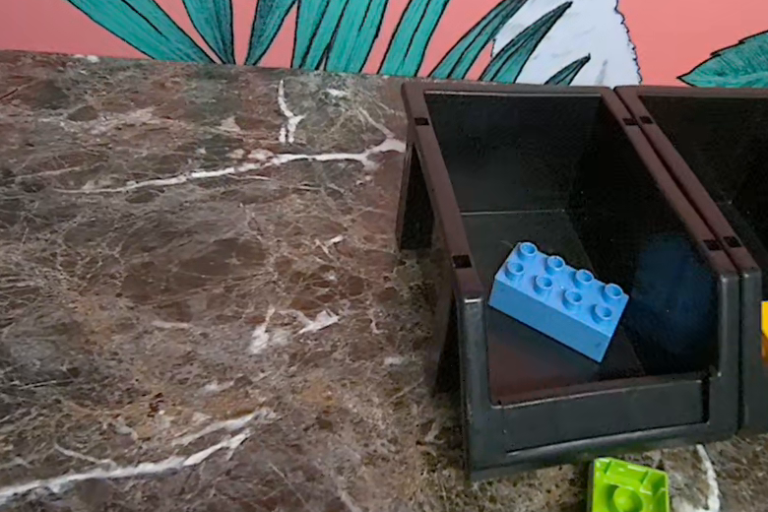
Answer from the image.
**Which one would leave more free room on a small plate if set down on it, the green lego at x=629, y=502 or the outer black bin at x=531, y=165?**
the green lego

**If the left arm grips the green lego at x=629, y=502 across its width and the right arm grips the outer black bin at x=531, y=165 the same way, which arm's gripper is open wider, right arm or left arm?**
right arm

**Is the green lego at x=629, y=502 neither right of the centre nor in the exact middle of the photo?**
no

